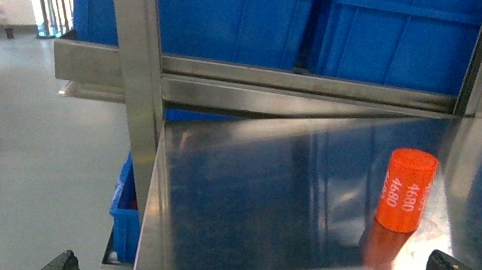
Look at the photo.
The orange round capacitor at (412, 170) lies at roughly 40.8 centimetres from the camera.
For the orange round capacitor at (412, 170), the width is 4.5 centimetres.
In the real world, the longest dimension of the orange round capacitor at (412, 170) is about 9.1 centimetres.
